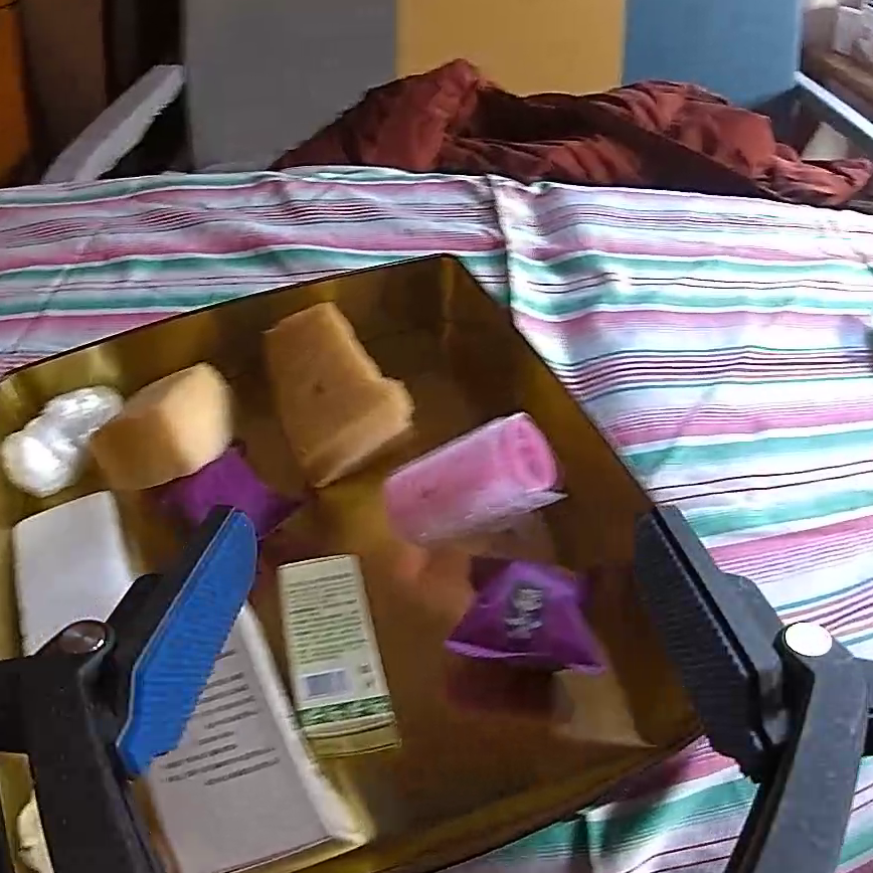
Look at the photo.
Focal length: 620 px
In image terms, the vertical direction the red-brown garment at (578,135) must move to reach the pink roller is down.
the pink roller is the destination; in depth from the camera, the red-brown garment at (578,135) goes closer
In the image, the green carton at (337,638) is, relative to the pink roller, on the left.
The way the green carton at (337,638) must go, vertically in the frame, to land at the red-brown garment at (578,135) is up.
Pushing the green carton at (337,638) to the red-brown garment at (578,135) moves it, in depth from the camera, farther
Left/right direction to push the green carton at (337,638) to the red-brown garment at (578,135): right.
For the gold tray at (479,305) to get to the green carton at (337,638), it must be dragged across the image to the left.
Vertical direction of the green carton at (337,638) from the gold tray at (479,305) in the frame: down
